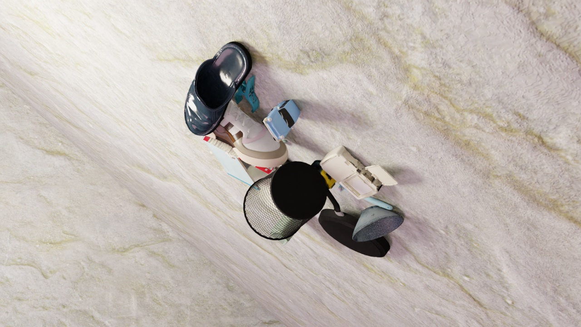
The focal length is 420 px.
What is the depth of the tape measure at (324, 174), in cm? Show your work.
Opposite edges: (314, 160), (333, 186)
True size ≈ 8.3 cm
Apparent size = √((333 − 314)² + (186 − 160)²) = 32 px
Depth = focal length × true size ÷ apparent size = 420 × 8.3 ÷ 32 = 108.9 cm
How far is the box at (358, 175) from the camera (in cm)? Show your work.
Opposite edges: (320, 162), (397, 183)
True size ≈ 18.6 cm
Apparent size = √((397 − 320)² + (183 − 162)²) = 80 px
Depth = focal length × true size ÷ apparent size = 420 × 18.6 ÷ 80 = 97.7 cm
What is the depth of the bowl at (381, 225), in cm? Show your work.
Opposite edges: (352, 235), (403, 218)
True size ≈ 13.7 cm
Apparent size = √((403 − 352)² + (235 − 218)²) = 54 px
Depth = focal length × true size ÷ apparent size = 420 × 13.7 ÷ 54 = 106.6 cm
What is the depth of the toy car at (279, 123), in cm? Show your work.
Opposite edges: (296, 104), (271, 134)
True size ≈ 8.5 cm
Apparent size = √((296 − 271)² + (134 − 104)²) = 39 px
Depth = focal length × true size ÷ apparent size = 420 × 8.5 ÷ 39 = 91.5 cm
